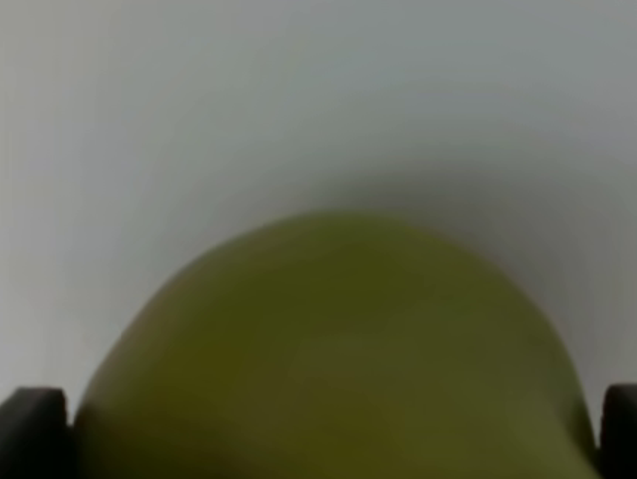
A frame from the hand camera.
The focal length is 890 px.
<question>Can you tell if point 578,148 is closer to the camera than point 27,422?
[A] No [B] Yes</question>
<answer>[A] No</answer>
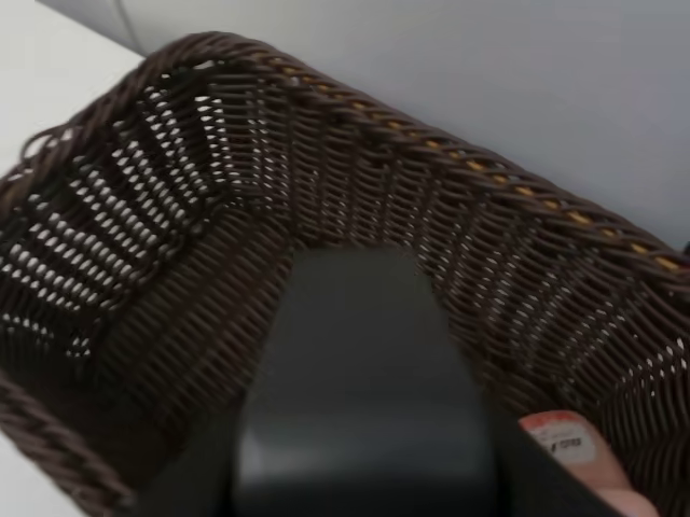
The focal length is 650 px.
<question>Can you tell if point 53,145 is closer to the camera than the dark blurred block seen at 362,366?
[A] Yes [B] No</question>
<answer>[B] No</answer>
